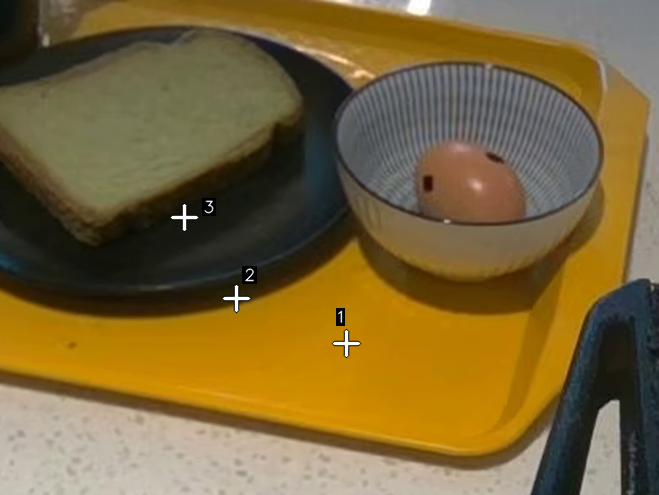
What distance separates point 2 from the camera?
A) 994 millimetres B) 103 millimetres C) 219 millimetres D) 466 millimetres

D

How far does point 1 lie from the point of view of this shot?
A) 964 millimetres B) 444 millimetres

B

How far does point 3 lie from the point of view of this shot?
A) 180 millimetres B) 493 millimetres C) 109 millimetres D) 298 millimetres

B

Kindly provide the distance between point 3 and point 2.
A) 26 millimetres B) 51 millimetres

B

